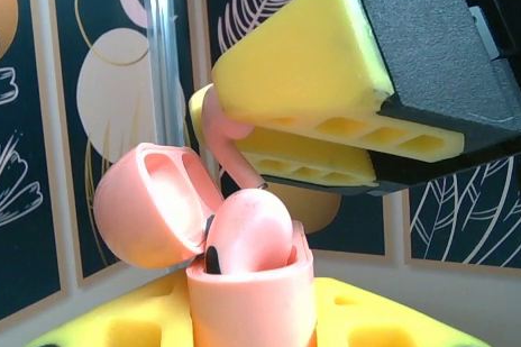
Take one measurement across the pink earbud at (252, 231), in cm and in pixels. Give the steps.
Actual size ~ 1.4 cm
Opposite edges: (207, 231), (292, 231)
Apparent size = 292 - 207 = 85 px
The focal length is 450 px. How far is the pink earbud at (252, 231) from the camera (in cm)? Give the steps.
Distance from the camera = focal length * actual size / apparent size = 450 * 1.4 / 85 = 7.4 cm
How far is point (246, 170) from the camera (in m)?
0.128
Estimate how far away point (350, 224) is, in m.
0.757
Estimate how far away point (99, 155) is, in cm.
75.1
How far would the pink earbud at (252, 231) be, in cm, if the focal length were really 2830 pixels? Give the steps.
Distance from the camera = focal length * actual size / apparent size = 2830 * 1.4 / 85 = 46.6 cm
